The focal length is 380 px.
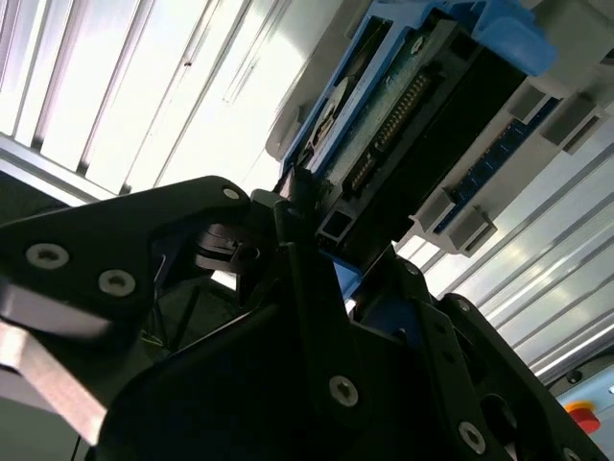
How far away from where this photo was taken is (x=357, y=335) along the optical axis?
91 millimetres

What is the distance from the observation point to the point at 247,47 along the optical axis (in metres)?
0.280

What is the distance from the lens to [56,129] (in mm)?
316

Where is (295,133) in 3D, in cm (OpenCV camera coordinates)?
(-0.8, -7.3, 29.5)

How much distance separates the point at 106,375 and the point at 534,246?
1.276ft

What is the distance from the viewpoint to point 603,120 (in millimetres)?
267

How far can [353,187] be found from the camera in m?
0.117

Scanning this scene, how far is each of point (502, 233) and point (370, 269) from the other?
0.891ft

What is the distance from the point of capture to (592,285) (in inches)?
15.00

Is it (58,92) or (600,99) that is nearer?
(600,99)

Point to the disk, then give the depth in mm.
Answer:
[403,107], 106 mm

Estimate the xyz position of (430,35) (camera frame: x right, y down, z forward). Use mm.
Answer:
(36, -55, 108)

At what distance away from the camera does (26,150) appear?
0.322m

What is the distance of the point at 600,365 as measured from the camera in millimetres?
408

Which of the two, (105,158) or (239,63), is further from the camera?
(105,158)

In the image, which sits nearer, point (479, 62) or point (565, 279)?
point (479, 62)

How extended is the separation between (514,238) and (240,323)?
34.8 cm

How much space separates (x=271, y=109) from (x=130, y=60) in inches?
4.42
